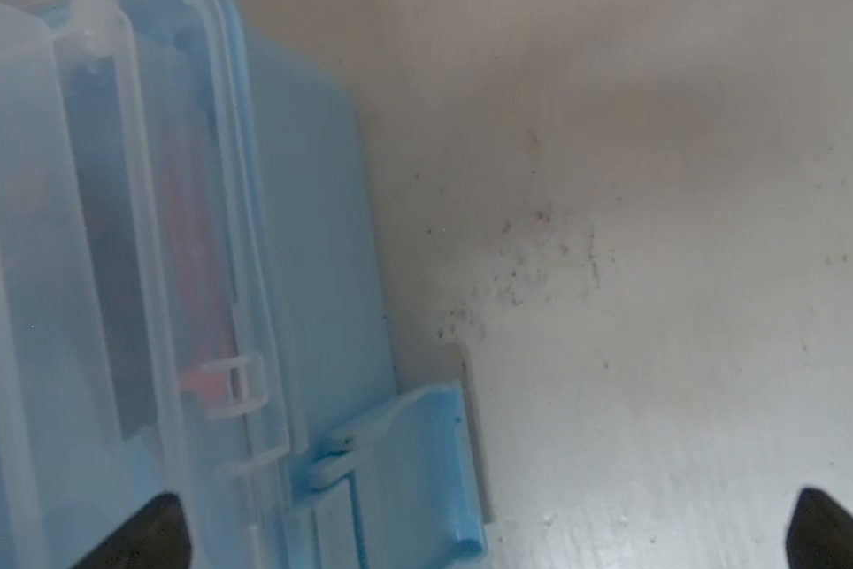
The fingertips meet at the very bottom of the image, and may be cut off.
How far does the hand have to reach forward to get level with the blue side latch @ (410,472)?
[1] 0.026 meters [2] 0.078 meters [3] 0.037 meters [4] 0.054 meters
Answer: 4
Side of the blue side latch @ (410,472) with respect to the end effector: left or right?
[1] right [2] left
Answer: 2
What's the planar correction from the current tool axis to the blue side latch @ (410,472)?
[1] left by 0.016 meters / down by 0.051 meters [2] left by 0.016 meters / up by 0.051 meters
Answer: 1
